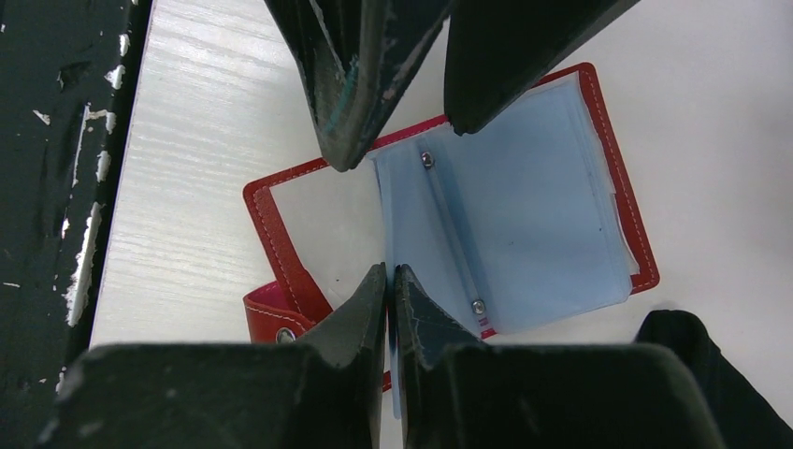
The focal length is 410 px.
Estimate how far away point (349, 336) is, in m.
0.082
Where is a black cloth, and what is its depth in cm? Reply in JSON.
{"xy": [753, 427], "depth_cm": 21.4}
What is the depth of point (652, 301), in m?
0.216
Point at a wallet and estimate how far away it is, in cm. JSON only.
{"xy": [499, 208], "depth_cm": 17.0}
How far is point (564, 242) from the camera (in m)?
0.171
